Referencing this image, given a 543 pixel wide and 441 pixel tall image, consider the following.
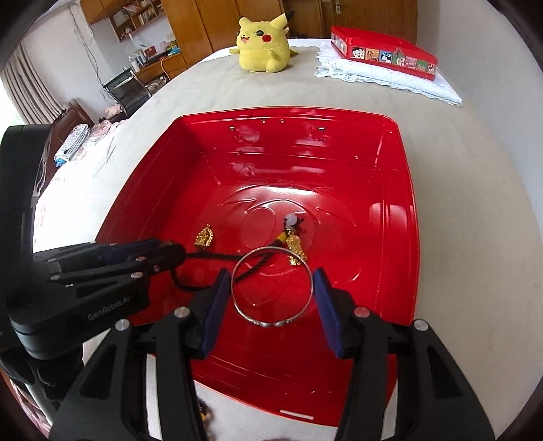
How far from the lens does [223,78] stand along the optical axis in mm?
436

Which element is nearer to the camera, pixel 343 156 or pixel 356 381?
pixel 356 381

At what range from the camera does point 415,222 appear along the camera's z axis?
0.101 metres

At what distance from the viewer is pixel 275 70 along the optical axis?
390 millimetres

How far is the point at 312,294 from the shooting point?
0.518 feet

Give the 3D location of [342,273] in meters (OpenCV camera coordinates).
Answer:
(0.058, 0.042, 0.162)

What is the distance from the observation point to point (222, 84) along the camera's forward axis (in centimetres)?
40.9

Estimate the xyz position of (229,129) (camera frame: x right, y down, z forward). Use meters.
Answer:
(-0.051, -0.110, 0.225)

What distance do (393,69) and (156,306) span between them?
0.605 m

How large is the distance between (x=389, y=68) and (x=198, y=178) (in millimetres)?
472

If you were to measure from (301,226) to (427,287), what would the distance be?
0.132 m

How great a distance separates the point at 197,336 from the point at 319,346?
11.2 centimetres

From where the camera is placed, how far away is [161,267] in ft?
0.435

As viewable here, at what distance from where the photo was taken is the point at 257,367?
13.5 centimetres

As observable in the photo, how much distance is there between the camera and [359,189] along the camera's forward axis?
0.199 m

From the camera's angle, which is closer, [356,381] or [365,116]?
[356,381]

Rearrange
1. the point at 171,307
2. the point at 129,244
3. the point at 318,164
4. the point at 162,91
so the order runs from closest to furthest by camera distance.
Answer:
1. the point at 129,244
2. the point at 171,307
3. the point at 318,164
4. the point at 162,91
